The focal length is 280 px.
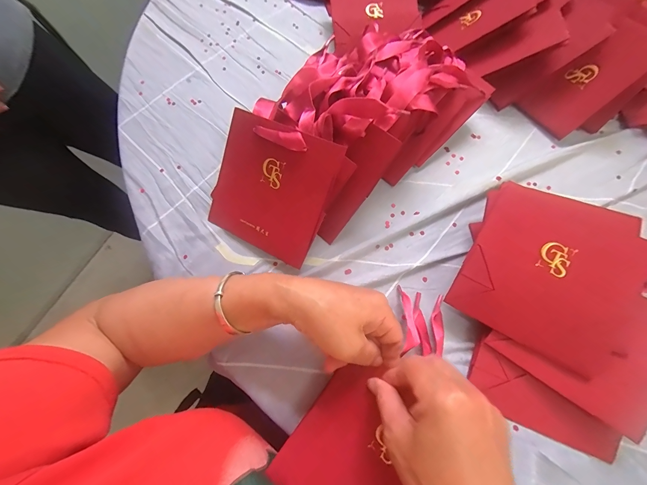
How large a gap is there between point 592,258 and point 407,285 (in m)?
0.173

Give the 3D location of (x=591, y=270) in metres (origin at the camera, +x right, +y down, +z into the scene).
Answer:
(0.254, 0.027, 0.262)

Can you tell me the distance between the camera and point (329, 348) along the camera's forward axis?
0.213 metres

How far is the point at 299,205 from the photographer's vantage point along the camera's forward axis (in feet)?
0.993

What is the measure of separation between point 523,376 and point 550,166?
284 millimetres

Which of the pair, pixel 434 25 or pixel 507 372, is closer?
pixel 507 372

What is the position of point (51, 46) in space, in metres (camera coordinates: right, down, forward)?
(-0.508, -0.365, 0.516)

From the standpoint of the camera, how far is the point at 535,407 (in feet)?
0.873

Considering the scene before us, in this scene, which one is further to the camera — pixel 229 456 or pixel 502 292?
pixel 502 292

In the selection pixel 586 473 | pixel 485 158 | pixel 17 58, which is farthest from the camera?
pixel 17 58

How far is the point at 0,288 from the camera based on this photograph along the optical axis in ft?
2.485

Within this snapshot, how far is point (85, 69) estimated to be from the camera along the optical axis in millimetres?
559

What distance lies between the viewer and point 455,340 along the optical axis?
297mm

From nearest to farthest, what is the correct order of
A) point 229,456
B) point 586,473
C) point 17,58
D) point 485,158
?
1. point 229,456
2. point 586,473
3. point 485,158
4. point 17,58

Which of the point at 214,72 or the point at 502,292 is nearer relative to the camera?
the point at 502,292

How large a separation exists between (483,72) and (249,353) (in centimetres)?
49.0

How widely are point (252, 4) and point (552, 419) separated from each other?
0.757 m

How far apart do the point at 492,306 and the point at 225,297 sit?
0.255m

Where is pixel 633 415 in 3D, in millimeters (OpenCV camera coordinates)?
(275, 153, 245)

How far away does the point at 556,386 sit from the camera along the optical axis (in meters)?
0.261

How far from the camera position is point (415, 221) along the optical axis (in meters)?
0.337

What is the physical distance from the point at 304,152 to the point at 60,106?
60.3 cm

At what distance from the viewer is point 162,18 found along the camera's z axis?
0.520 metres
